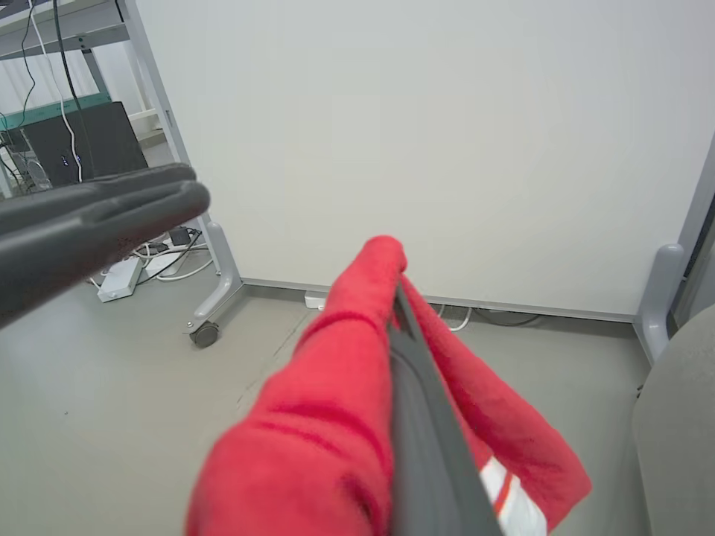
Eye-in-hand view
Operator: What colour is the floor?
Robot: The floor is grey.
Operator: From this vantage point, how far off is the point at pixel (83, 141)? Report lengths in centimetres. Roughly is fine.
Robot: 159 centimeters
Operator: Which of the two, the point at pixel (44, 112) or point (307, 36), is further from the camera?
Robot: the point at pixel (44, 112)
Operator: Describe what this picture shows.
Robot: A gripper holds a red cloth in front of a large white board on a wheeled frame, with cables and electronic equipment off to the left.
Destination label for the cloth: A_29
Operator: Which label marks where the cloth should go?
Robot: The cloth should go to A_29.
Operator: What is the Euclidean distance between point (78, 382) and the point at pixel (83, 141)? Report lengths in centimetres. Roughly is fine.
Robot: 123 centimeters
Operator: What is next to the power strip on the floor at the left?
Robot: Tangled cables
